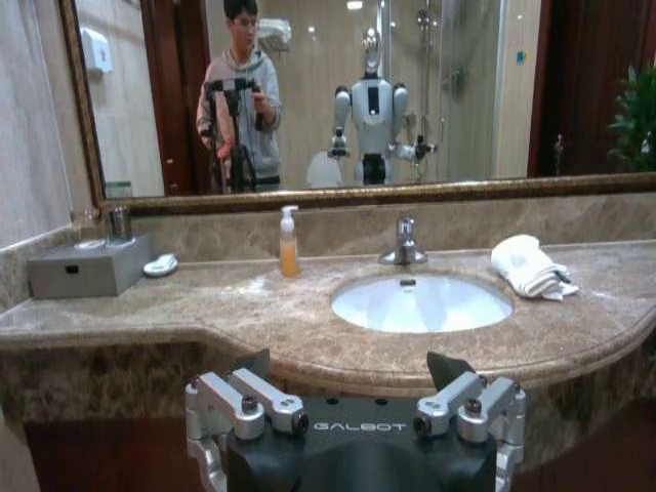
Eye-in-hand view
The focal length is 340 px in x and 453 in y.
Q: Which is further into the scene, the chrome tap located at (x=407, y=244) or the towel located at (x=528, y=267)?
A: the chrome tap
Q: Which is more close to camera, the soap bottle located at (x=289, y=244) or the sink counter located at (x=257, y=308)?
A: the sink counter
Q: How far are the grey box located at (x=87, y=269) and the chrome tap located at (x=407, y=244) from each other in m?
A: 0.762 m
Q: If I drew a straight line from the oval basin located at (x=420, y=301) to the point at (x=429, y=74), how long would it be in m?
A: 2.039 m
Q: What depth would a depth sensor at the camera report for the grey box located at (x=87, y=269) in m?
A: 0.771 m
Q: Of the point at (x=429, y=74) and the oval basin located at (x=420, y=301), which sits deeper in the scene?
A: the point at (x=429, y=74)
